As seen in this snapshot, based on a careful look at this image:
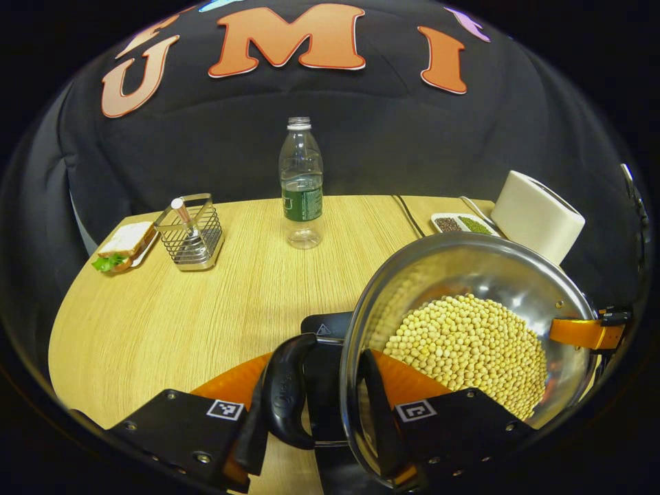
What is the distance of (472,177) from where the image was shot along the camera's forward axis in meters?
0.490

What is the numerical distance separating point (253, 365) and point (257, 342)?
0.126 m

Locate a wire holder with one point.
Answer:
(192,234)

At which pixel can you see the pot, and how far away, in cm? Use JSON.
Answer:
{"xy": [469, 323], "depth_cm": 16.5}

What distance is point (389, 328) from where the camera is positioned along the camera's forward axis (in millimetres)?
166

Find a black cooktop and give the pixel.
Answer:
[329, 323]

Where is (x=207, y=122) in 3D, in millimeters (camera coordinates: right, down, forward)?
(-277, -332, 367)

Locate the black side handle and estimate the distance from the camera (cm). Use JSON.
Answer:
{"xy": [284, 392], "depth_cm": 8.0}

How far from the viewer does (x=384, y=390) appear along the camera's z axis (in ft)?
0.263

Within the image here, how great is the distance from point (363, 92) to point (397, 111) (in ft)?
0.315

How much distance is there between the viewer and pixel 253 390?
3.07 inches

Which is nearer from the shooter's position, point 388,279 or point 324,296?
point 388,279

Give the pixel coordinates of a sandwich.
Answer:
[123,248]

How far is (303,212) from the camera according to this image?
0.301 metres

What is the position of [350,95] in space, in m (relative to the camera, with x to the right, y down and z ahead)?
(0.051, -0.373, 0.362)

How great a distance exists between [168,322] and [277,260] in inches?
7.75

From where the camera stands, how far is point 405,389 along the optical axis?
0.256ft

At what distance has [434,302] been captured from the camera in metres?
0.190

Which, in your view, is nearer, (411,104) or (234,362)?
(234,362)

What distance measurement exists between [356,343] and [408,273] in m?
0.085

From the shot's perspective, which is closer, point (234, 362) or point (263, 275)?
point (234, 362)

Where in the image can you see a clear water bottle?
(300, 182)

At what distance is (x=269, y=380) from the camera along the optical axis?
8.6 centimetres
